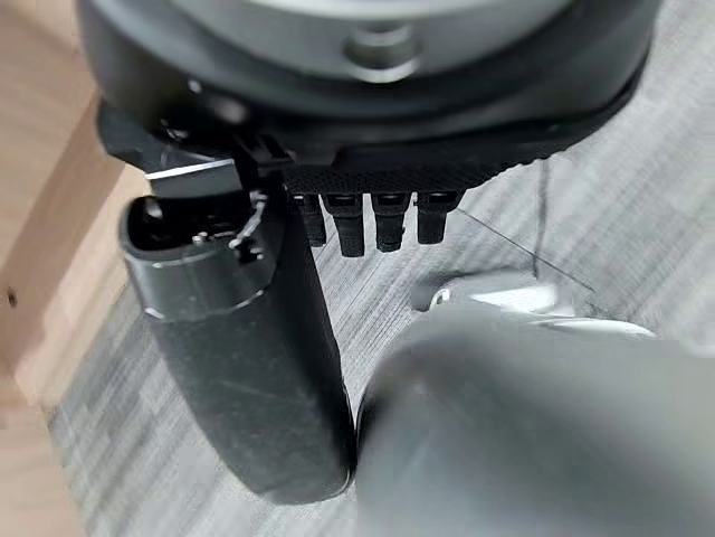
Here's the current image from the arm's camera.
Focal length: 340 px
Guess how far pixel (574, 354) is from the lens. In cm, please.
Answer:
10.3 cm.
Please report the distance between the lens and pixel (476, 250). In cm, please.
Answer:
56.0 cm.
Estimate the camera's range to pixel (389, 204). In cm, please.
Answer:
12.1 cm.
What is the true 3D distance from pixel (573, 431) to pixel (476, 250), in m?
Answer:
0.512 m.
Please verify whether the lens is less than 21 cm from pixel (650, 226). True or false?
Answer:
False.
